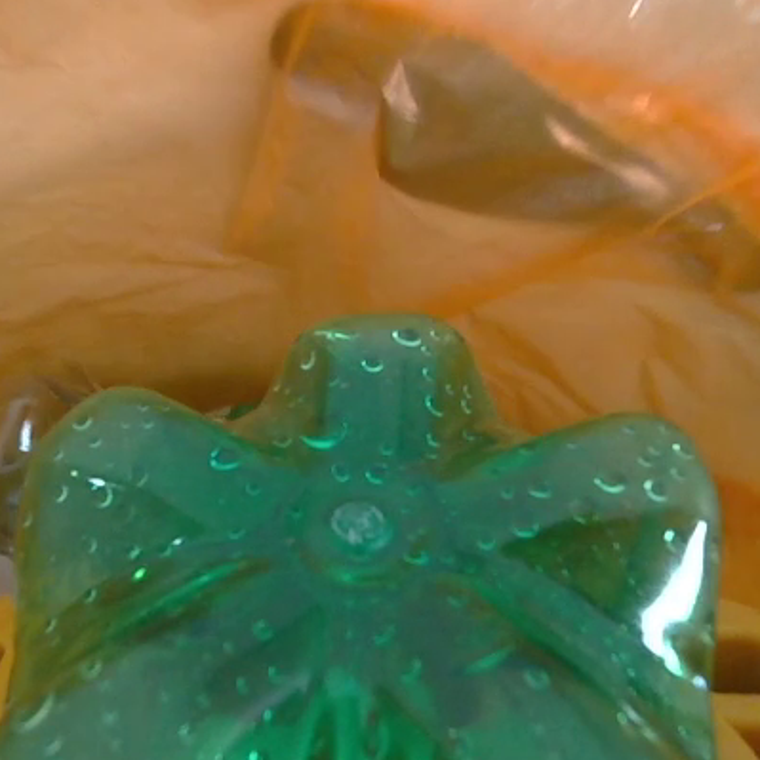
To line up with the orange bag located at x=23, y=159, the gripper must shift left.
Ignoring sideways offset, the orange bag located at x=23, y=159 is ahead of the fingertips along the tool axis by 6.3 centimetres.
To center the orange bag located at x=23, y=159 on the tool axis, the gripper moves 5.8 centimetres to the left and 4.0 centimetres up.
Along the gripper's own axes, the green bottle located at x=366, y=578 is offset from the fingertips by 0.2 centimetres to the right, 2.7 centimetres up and 2.4 centimetres back.
